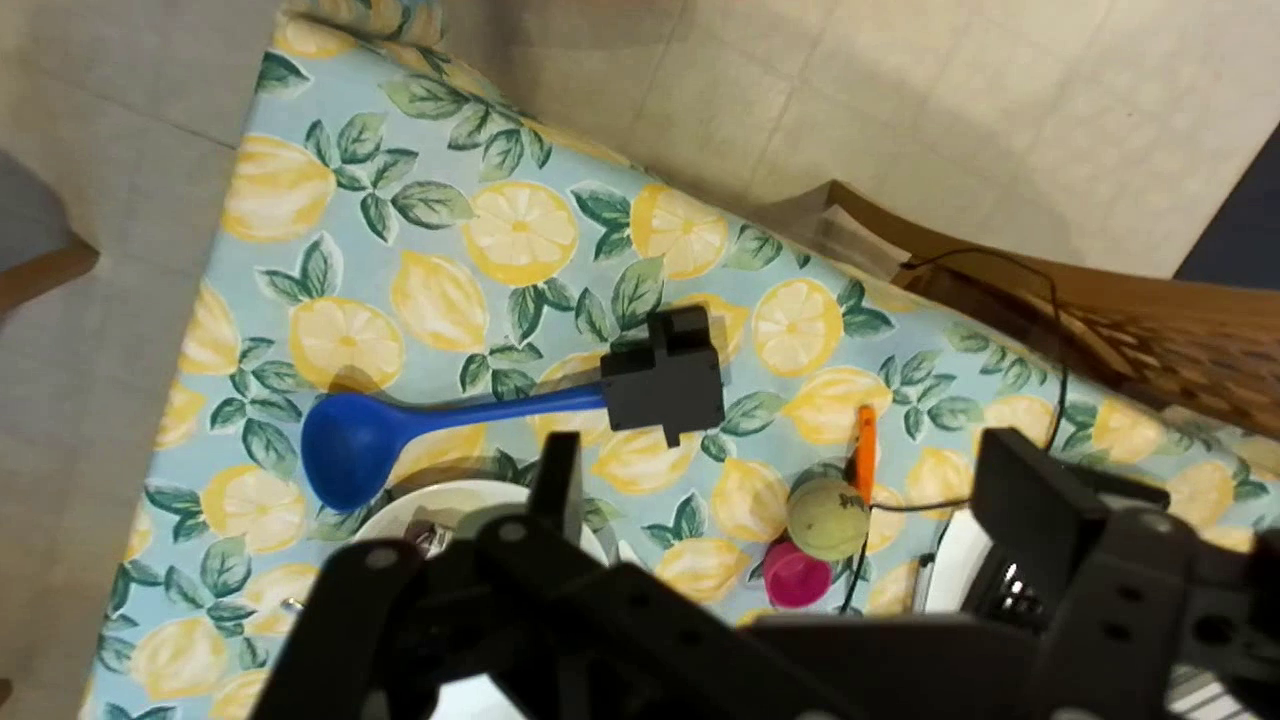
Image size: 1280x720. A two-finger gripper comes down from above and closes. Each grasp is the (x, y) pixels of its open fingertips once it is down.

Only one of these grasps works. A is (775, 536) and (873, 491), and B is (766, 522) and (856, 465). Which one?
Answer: A

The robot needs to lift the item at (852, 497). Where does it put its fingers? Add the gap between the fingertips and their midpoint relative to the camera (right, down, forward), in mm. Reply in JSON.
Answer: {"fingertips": [[780, 542], [869, 485]], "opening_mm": 86, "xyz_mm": [146, 122, 599]}

